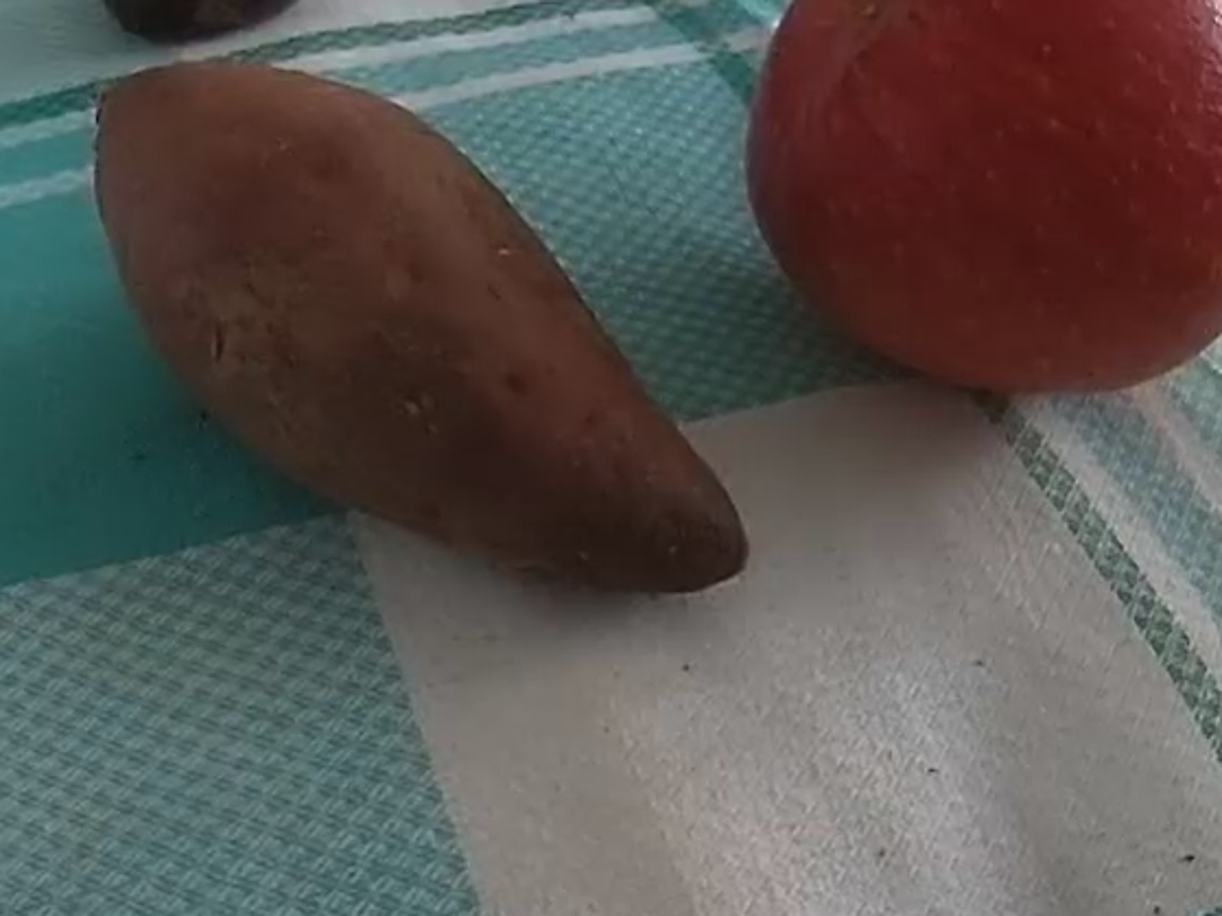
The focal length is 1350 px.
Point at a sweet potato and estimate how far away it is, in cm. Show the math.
Position in the image: (335, 283)
Opposite edges: (283, 471), (528, 225)
Span in pixels = √((528 - 283)² + (471 - 225)²) = 347 px
Actual span ≈ 3.5 cm
Distance from the camera = focal length · actual span / span in pixels = 1350 · 3.5 / 347 = 13.6 cm
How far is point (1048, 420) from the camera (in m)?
0.157
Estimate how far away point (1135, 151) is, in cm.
11.9
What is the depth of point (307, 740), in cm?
13.0
